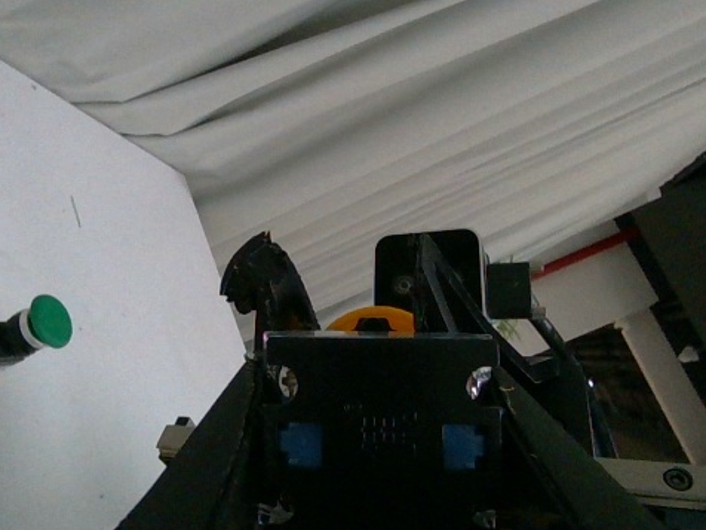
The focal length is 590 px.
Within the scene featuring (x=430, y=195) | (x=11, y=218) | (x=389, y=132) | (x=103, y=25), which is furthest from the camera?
(x=430, y=195)

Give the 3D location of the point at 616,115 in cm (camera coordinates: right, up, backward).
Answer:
(61.2, 35.1, -140.1)

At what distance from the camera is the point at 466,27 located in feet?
2.551

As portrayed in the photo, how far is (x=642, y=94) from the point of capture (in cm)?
134.6

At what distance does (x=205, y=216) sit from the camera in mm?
1097

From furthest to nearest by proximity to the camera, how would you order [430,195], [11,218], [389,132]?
[430,195]
[389,132]
[11,218]

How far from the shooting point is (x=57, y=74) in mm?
616

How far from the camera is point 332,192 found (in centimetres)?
118.3

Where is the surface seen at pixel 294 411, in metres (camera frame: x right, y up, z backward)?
(-0.008, -0.021, -0.085)

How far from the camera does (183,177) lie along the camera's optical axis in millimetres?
968

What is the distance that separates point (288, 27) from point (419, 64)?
208 millimetres

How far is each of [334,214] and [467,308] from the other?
3.698ft

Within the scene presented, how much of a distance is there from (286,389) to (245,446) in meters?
0.012

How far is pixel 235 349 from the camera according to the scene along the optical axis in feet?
2.962

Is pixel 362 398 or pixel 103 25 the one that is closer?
pixel 362 398

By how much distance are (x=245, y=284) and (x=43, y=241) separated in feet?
1.507

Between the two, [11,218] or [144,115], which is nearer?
[11,218]

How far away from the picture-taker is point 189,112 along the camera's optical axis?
0.766 metres

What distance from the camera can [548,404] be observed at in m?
0.194

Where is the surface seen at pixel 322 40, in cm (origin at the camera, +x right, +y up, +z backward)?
(-3.8, 27.5, -71.2)

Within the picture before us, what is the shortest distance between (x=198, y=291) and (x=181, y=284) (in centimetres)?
5.3

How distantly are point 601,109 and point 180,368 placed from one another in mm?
1070

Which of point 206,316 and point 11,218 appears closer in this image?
point 11,218
